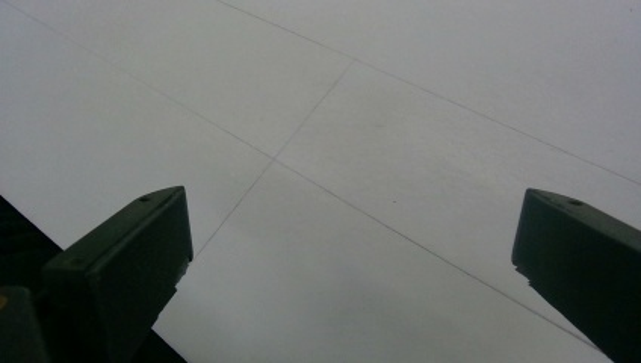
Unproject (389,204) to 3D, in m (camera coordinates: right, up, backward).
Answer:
(0.039, -0.013, -0.183)

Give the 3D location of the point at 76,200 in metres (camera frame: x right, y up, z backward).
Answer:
(-0.147, -0.012, -0.197)

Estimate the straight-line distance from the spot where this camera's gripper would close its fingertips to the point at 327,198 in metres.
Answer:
0.075

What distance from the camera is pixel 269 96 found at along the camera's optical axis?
22.0 centimetres

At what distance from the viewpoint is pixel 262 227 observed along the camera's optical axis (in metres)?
0.183

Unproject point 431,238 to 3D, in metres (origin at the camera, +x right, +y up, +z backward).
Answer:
(0.059, -0.030, -0.174)

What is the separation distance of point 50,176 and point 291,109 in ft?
0.514

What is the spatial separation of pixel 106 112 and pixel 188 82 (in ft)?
0.191

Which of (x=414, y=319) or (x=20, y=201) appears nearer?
(x=414, y=319)

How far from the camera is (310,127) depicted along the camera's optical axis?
0.208m

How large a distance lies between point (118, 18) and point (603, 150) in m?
0.353

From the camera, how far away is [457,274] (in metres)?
0.166

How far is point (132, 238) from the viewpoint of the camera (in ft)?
0.211

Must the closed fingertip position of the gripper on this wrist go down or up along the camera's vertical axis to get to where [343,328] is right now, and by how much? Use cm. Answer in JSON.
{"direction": "down", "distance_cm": 6.5}

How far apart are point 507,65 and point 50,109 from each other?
0.314 meters

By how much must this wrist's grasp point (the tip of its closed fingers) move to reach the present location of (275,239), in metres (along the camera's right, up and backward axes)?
(-0.033, -0.025, -0.067)

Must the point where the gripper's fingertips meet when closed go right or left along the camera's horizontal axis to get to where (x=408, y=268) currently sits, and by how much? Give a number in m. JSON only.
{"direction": "right", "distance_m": 0.037}

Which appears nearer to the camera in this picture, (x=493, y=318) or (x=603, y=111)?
(x=493, y=318)

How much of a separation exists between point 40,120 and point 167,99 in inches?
3.48

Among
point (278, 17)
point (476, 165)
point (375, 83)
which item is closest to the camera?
point (476, 165)

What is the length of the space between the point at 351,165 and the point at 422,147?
0.044 meters

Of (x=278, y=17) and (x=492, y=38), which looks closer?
(x=492, y=38)

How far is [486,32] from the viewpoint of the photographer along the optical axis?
0.759 ft

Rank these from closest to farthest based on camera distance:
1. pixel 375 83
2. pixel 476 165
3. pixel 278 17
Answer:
pixel 476 165 → pixel 375 83 → pixel 278 17

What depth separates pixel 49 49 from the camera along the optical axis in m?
0.252

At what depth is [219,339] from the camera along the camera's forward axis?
161mm

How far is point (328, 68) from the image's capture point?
22.6 centimetres
